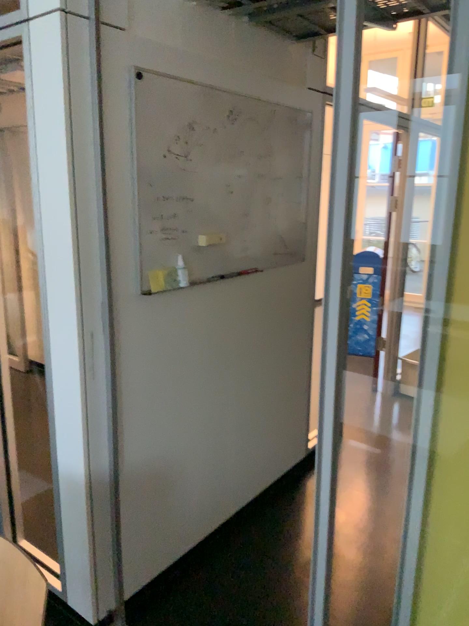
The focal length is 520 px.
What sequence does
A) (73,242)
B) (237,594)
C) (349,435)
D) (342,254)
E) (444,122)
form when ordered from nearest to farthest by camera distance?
1. (444,122)
2. (342,254)
3. (73,242)
4. (237,594)
5. (349,435)

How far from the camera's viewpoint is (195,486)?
92.0 inches

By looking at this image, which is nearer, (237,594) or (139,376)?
(139,376)

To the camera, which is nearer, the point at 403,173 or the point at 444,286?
the point at 444,286

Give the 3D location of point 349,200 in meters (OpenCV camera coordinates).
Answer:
(0.24, -0.22, 1.07)

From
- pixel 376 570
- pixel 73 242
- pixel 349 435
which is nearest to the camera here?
pixel 73 242

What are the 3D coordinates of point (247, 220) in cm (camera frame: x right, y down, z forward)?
(6, -38, 232)

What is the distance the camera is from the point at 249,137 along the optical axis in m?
2.27

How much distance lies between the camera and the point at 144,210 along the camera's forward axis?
5.97 feet

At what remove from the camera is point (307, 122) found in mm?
2643

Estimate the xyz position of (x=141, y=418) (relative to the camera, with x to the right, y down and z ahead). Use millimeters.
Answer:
(-349, 425, 1983)

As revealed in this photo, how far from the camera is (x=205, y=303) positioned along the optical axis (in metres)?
2.20

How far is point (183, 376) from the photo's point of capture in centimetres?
216

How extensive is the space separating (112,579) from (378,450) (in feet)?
6.62

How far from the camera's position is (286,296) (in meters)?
2.74

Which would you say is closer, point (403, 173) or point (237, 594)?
point (237, 594)

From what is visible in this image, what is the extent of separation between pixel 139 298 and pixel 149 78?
75 centimetres

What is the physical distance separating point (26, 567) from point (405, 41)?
13.4 ft

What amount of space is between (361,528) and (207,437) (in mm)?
947

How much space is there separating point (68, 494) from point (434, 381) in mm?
1385

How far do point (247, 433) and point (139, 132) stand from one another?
1.54 metres

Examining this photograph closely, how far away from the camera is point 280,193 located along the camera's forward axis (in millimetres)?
2541

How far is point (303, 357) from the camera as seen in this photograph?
299 cm
